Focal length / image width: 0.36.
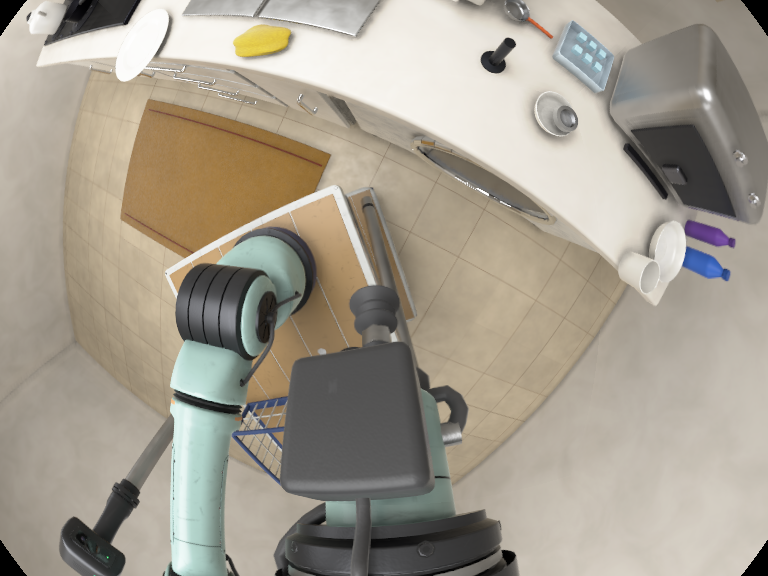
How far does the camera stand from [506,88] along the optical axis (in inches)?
16.89

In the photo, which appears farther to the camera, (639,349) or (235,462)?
(235,462)

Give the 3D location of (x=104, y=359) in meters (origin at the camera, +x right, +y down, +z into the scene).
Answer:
(-3.357, 0.859, 2.021)

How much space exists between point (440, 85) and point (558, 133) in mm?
266

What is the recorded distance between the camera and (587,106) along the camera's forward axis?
16.45 inches

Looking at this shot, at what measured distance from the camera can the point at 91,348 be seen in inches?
78.47

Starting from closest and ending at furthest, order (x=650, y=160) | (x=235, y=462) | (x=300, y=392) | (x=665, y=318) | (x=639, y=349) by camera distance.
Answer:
(x=300, y=392) < (x=650, y=160) < (x=665, y=318) < (x=639, y=349) < (x=235, y=462)

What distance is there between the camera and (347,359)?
65 millimetres

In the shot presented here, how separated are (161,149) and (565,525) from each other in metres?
3.573

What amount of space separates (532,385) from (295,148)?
2.224 meters

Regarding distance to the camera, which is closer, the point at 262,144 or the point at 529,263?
the point at 262,144

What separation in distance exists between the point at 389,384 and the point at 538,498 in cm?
224.4

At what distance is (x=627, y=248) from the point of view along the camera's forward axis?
1.739 feet

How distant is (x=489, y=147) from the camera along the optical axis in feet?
1.575

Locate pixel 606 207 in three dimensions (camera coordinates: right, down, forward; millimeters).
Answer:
(541, -196, 500)

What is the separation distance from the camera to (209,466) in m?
0.216

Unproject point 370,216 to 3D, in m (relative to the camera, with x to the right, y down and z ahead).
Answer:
(-0.056, -0.296, 1.118)

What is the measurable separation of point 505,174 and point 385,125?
0.603 meters

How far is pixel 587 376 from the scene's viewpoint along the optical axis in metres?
1.548

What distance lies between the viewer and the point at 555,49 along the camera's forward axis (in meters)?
0.369

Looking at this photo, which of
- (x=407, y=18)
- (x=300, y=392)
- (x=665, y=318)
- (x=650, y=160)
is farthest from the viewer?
(x=665, y=318)

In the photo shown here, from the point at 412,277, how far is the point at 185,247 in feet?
4.881

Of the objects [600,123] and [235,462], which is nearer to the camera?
[600,123]
